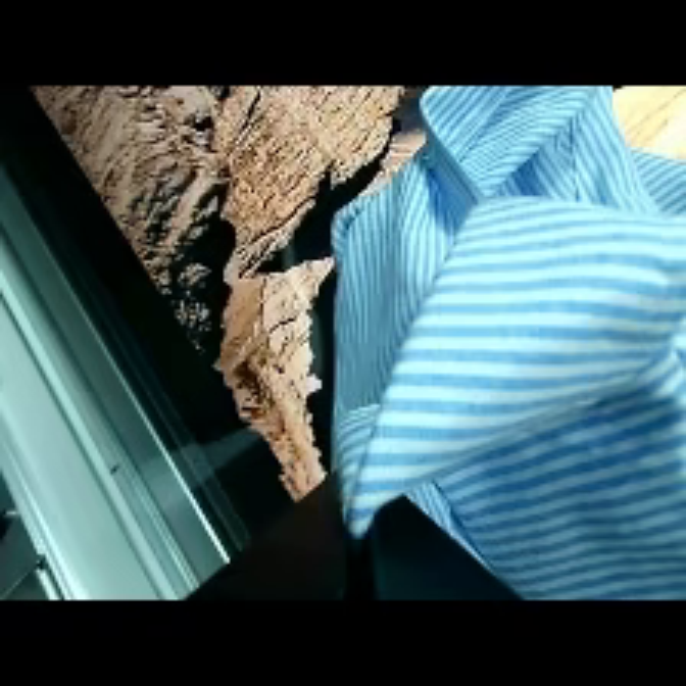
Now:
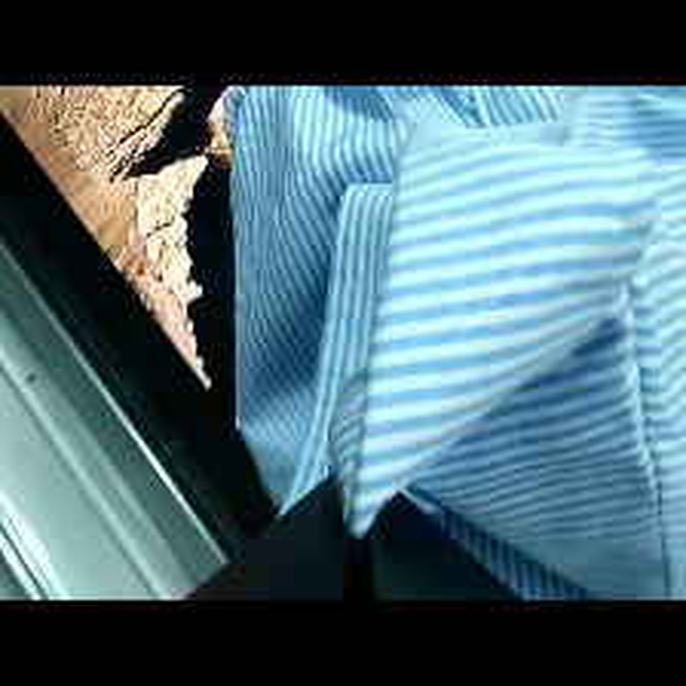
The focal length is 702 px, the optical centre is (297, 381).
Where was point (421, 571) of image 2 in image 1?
on the gripper
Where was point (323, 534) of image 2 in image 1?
on the gripper
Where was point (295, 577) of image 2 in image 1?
on the gripper
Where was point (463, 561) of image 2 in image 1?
on the gripper
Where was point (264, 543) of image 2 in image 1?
on the gripper
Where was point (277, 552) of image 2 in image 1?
on the gripper
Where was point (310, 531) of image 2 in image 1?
on the gripper
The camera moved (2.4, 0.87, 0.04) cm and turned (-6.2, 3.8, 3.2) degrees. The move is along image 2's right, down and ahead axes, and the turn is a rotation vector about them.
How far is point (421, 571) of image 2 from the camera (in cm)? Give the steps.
Same point in image 1: it moves with the camera, so can't triangulate
Depth by eye: about 11.2 cm
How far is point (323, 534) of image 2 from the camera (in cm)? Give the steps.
Same point in image 1: it moves with the camera, so can't triangulate
Depth by eye: about 12.6 cm
